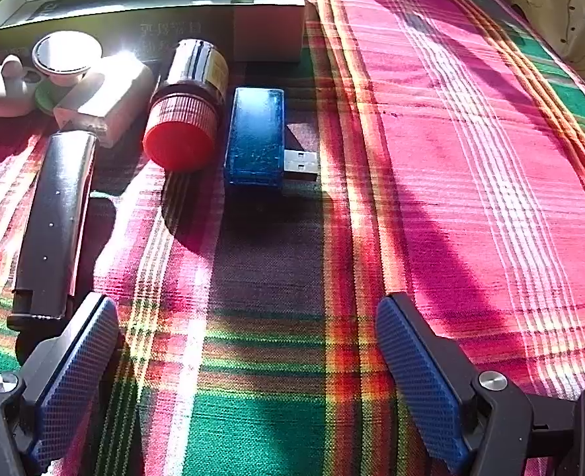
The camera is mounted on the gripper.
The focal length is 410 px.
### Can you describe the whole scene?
Small objects are gathered toward the upper left of a bright plaid cloth in pink, green, yellow and black, with strong light casting dark shadows. Among them are a dark bottle with a red cap, a translucent blue USB device, a white block-like item and a long dark object. The two fingers of a gripper come in from the lower left and lower right.

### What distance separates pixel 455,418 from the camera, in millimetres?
around 71mm

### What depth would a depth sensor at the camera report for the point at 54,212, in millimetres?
around 120mm

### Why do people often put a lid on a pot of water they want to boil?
To heat it faster

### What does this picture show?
A gripper with two blue-padded fingers reaches over a colourful plaid cloth that has several small items on it, including a blue USB device and a dark bottle with a red cap.

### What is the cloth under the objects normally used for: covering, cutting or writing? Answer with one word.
Covering

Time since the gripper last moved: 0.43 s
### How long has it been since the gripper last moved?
It has been 0.43 s since the gripper last moved.

